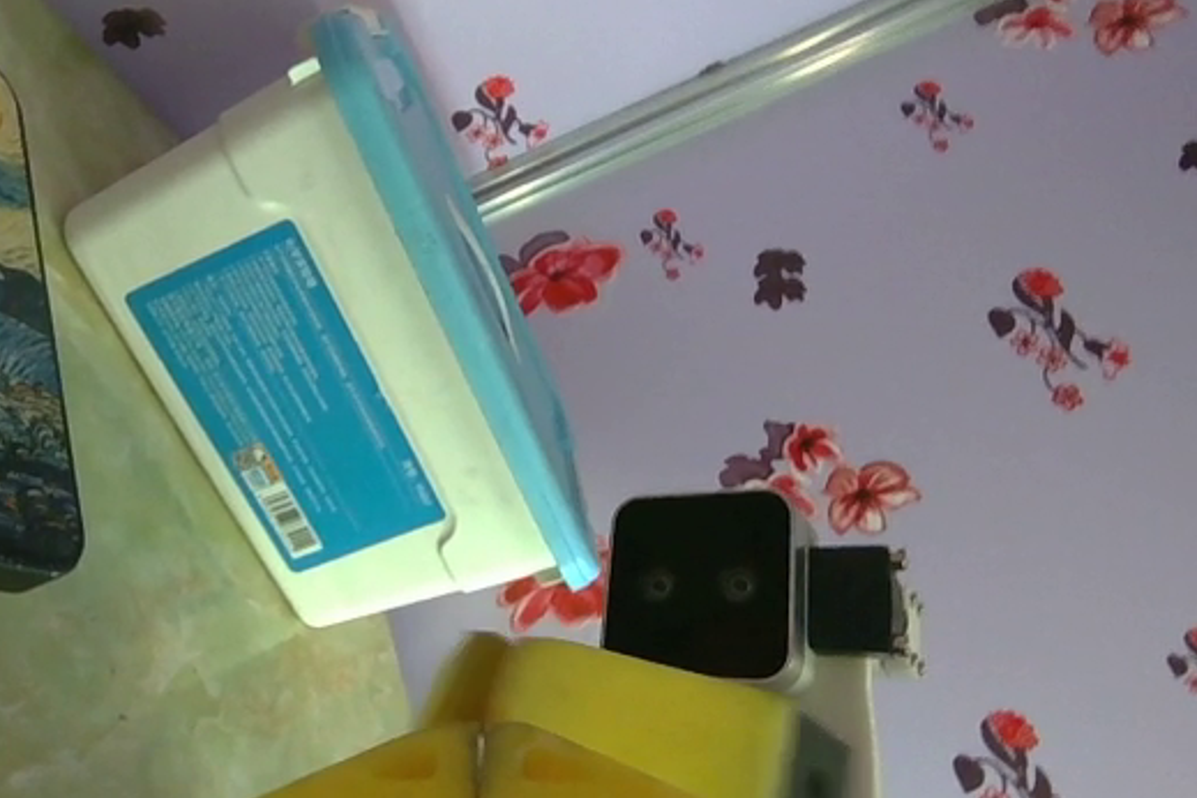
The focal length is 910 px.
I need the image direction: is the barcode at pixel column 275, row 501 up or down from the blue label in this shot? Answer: Down
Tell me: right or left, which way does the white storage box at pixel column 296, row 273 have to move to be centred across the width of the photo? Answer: Right
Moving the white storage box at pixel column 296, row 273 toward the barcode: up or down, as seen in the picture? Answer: Down
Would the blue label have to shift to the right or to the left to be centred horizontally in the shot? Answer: Right
